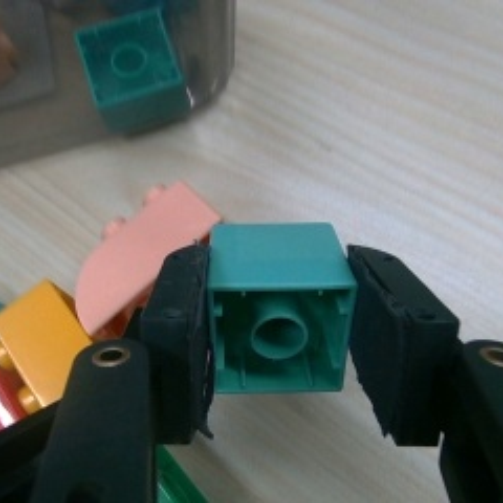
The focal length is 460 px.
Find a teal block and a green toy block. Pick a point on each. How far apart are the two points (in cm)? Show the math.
Teal block: pixel (279, 277), depth: about 9.0 cm
Green toy block: pixel (133, 68), depth: about 15.1 cm
Offset in the image plane: about 7.9 cm
Depth offset = 15.1 - 9.0 = 6.1 cm
Total distance = sqrt(offset in the image plane^2 + depth offset^2) = sqrt(7.9^2 + 6.1^2) = 10.0 cm
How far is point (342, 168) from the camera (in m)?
0.169
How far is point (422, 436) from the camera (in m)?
0.076
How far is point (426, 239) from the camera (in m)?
0.156
